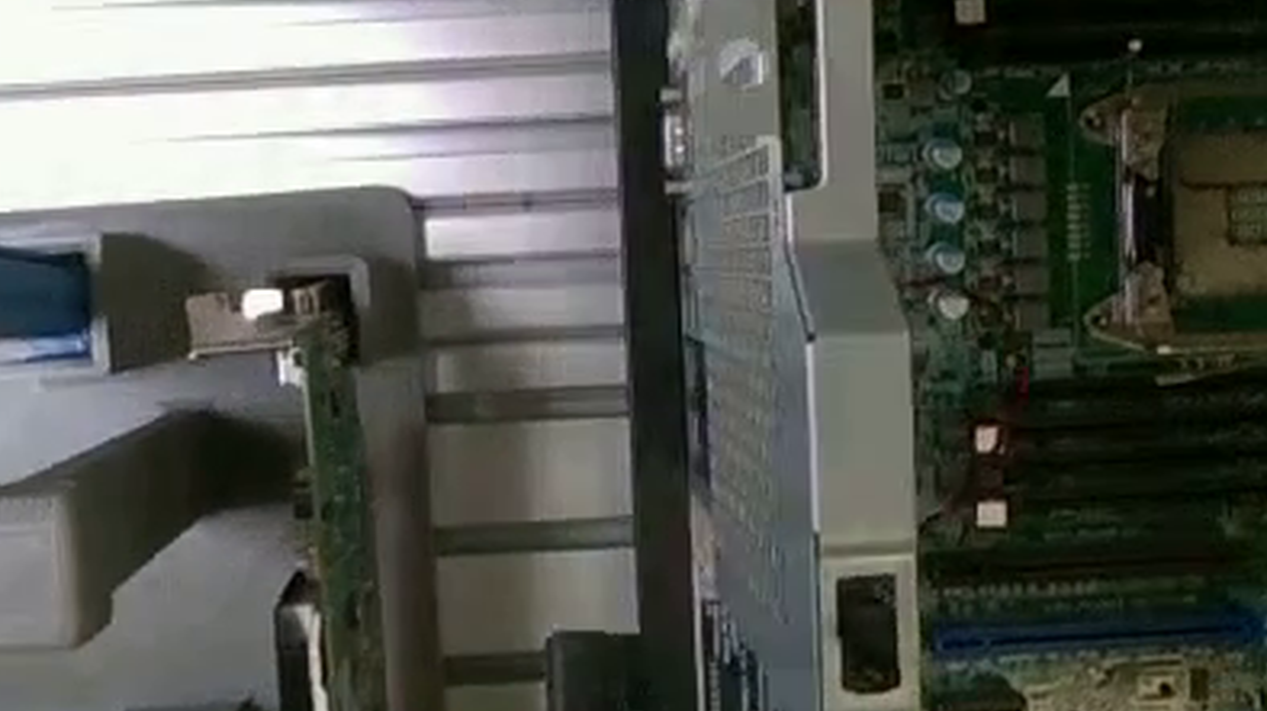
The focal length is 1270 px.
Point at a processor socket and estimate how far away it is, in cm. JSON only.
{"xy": [1262, 194], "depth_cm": 35.5}
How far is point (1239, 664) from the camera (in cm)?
36.4
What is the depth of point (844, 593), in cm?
21.0
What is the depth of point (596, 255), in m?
0.38
